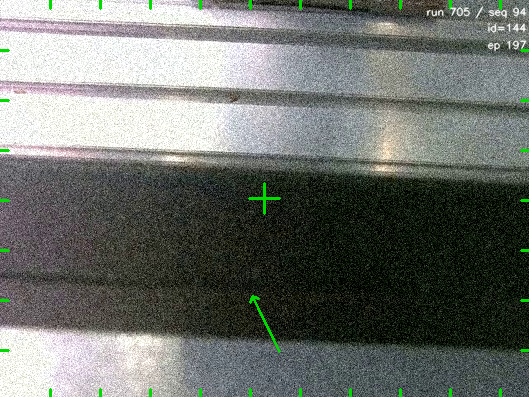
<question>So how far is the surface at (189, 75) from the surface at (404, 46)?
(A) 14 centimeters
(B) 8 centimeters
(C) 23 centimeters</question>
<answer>A</answer>
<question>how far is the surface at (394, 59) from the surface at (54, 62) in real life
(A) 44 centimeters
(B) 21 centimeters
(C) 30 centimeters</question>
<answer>B</answer>
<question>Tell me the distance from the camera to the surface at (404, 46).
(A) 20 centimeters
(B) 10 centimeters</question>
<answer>A</answer>
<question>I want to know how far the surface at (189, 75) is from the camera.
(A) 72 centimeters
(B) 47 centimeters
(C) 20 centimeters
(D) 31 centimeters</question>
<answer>C</answer>
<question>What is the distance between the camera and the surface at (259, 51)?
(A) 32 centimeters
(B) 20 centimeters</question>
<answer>B</answer>
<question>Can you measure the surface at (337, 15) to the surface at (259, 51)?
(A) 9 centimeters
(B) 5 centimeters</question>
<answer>B</answer>
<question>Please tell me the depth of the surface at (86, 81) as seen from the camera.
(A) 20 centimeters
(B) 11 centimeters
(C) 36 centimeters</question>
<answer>A</answer>
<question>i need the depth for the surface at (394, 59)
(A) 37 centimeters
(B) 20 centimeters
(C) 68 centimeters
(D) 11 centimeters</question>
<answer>B</answer>
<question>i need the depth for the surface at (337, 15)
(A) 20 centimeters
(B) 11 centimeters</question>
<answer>A</answer>
